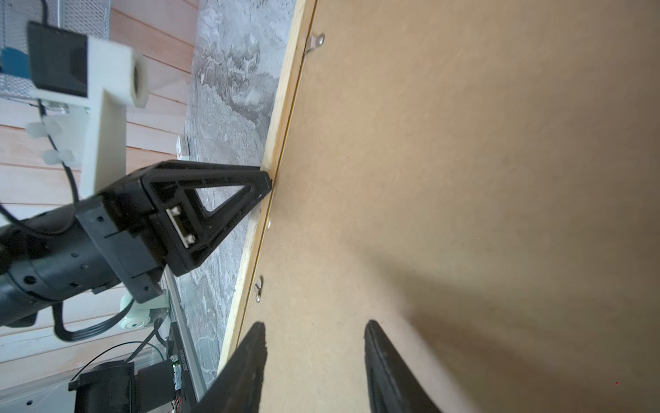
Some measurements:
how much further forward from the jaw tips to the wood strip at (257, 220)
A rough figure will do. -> approximately 11 centimetres
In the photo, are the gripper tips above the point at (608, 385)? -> yes
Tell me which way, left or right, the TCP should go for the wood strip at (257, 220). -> left
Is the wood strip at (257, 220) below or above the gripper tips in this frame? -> above
